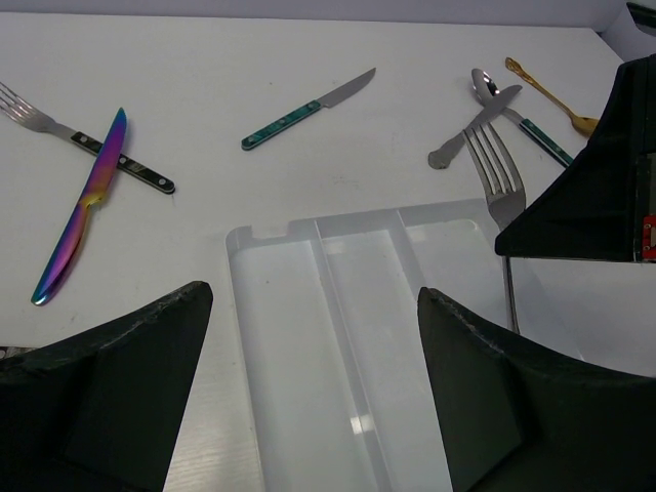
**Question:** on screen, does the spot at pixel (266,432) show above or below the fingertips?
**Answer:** Below.

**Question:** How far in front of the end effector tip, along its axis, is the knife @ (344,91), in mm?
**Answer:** 394 millimeters.

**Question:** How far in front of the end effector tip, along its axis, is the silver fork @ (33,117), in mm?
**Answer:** 272 millimeters.

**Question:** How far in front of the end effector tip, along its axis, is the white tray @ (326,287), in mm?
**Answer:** 116 millimeters.

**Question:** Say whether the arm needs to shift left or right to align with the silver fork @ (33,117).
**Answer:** Left.

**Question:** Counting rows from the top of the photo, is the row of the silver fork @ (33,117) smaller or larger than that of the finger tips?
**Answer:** Smaller.

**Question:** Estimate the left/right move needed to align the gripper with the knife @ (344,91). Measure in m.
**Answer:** 0.024 meters right.

